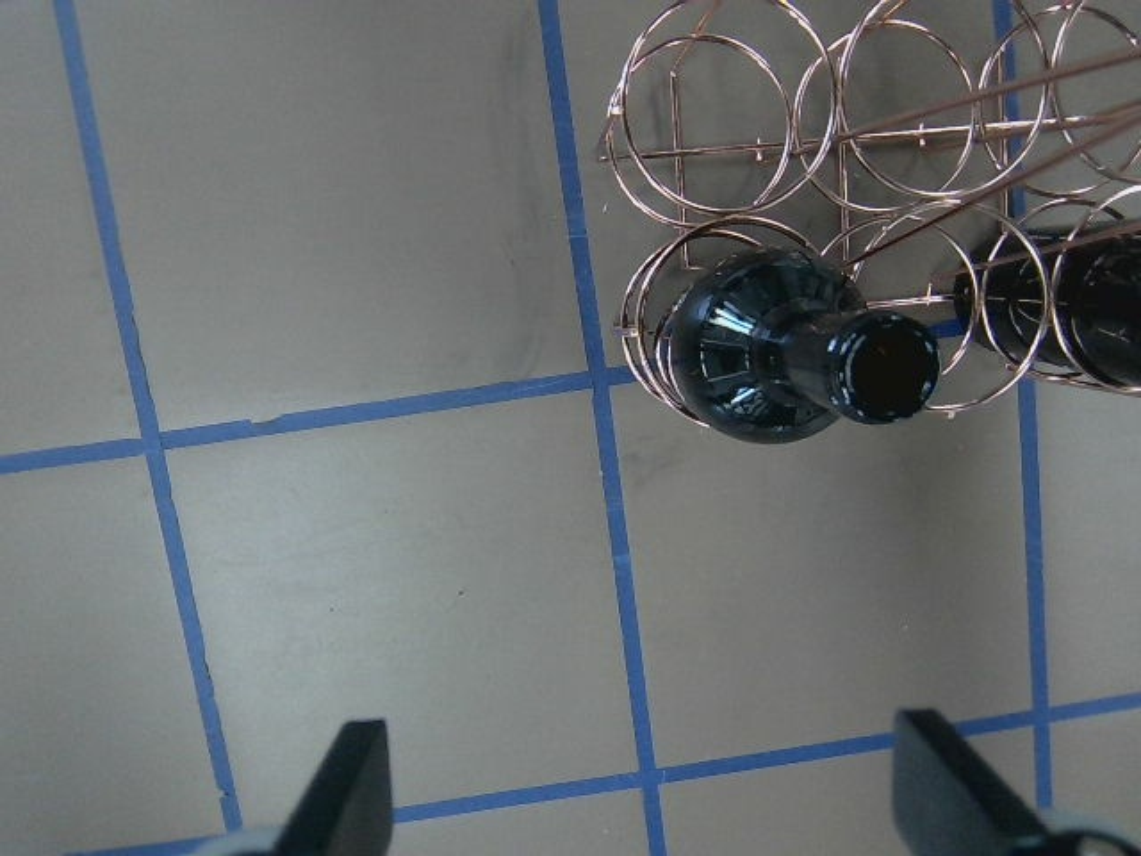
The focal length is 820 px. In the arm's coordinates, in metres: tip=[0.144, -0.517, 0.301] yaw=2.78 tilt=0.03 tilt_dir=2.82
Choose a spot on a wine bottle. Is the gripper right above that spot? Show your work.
Wine bottle: pixel (778, 348)
Where the gripper would land: (582, 483)
Error right in the image ~ 0.054 m
Error up in the image ~ 0.074 m
Image right, in the arm's axes = (cos(yaw), sin(yaw)) = (cos(2.78), sin(2.78)) = (-0.935, 0.354)
Image up, in the arm's axes = (-sin(yaw), cos(yaw)) = (-0.354, -0.935)
Move = error right * image right + error up * image up = 0.054 * (-0.935, 0.354) + 0.074 * (-0.354, -0.935) = (-0.077, -0.050) m
Target = tip + move = (0.144, -0.517) + (-0.077, -0.050) = (0.067, -0.567) m
Length of the move = sqrt((-0.077)**2 + (-0.050)**2) = 0.092 m
Lined up (within 0.02 m)? 0.092 >= 0.02, so no
